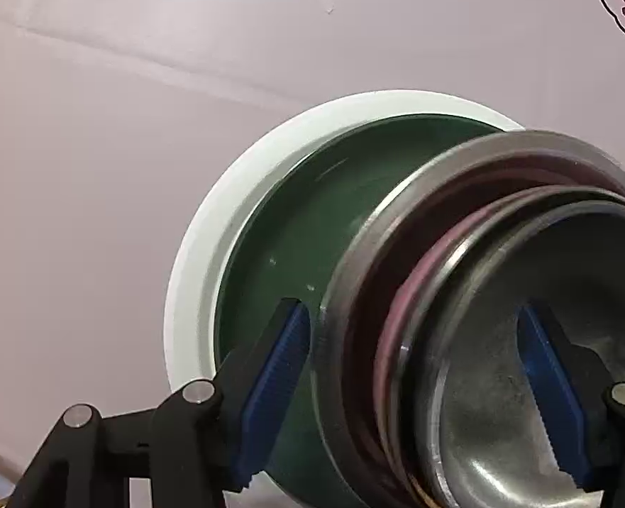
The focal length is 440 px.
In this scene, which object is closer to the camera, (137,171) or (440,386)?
(440,386)

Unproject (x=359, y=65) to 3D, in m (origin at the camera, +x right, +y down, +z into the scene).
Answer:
(0.021, -0.094, 0.205)

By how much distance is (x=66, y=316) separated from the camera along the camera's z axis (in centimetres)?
18.1

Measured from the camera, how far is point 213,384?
0.087 meters

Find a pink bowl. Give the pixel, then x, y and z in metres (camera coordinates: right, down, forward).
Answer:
[412,292], at (0.025, 0.010, 0.107)

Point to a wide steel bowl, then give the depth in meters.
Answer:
(554, 142), 0.127 meters

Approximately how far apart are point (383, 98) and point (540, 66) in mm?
118

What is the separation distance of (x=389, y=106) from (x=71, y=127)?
15.5cm

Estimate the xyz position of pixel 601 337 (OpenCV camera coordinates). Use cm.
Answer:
(9.4, 3.1, 12.1)

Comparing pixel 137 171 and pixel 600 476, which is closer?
pixel 600 476

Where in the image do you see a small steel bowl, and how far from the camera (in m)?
(611,271), 0.114 m

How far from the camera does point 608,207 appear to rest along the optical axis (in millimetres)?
105

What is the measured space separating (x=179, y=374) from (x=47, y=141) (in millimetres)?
126

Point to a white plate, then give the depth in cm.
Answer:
(193, 284), 17.6 cm

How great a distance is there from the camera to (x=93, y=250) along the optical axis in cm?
18.5

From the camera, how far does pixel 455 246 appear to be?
107 mm

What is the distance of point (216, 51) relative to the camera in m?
0.196

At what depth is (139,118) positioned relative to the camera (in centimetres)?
19.0

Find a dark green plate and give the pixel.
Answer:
[285, 242]

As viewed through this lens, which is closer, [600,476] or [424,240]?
[600,476]

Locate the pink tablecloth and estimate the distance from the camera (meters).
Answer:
(128, 36), 0.191 meters

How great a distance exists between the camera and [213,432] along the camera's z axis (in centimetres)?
7.8

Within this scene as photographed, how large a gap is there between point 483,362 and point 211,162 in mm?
143
